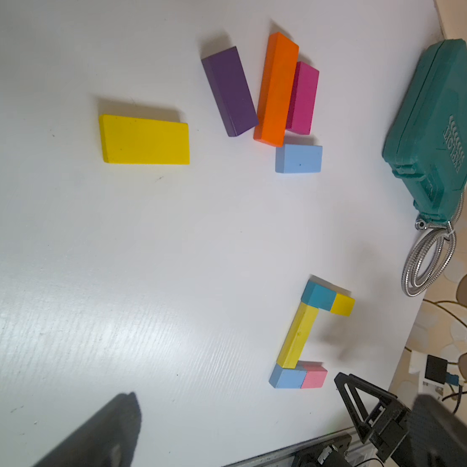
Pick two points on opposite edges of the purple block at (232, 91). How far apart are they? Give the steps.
Real span ≈ 3.1 cm
Edge pixels: (214, 98), (248, 87)
Span in the image = √((248 - 214)² + (98 - 87)²) = 36 px
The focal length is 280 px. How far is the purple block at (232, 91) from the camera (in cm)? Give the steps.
Depth = focal length × real span / span in the image = 280 × 3.1 / 36 = 24.1 cm
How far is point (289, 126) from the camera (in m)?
0.29
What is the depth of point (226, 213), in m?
0.28
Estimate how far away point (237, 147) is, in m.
0.27
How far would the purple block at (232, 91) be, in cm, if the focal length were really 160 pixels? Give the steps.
Depth = focal length × real span / span in the image = 160 × 3.1 / 36 = 13.8 cm
